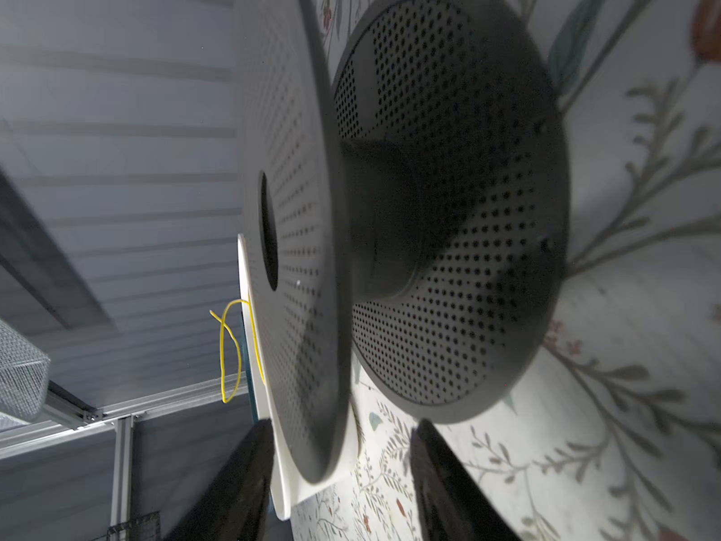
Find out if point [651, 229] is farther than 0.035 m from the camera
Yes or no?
yes
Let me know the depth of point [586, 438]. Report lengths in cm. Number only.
8.8
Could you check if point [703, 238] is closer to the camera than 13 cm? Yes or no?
yes
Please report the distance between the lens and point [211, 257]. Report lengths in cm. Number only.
45.9
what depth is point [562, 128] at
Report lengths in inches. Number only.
3.2
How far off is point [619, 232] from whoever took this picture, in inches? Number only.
2.9
